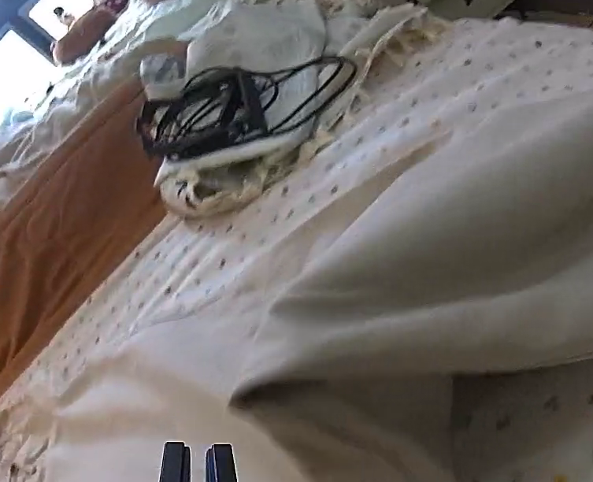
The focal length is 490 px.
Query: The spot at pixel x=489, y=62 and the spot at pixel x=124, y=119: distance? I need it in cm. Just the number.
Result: 46.0
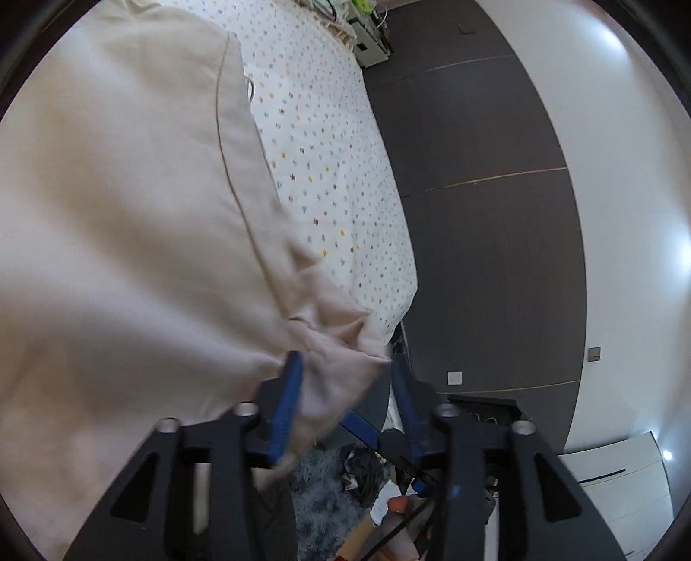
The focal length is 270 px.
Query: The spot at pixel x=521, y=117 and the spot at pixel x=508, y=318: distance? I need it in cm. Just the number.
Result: 92.7
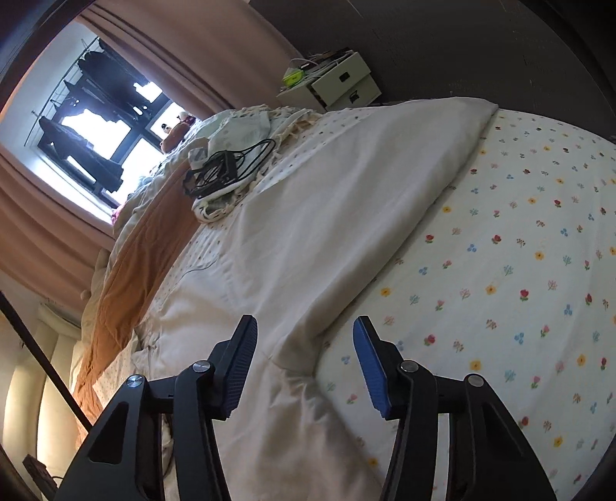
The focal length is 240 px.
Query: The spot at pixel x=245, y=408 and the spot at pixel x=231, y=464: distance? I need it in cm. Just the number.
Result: 6.0
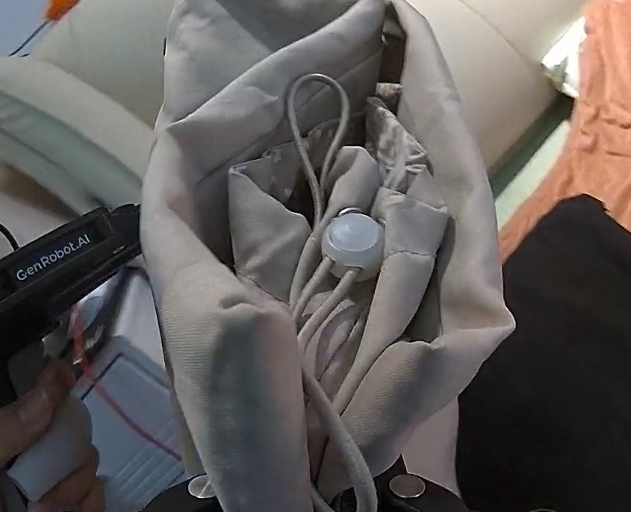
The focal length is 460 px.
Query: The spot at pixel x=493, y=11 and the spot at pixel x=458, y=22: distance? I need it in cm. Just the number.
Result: 8.6
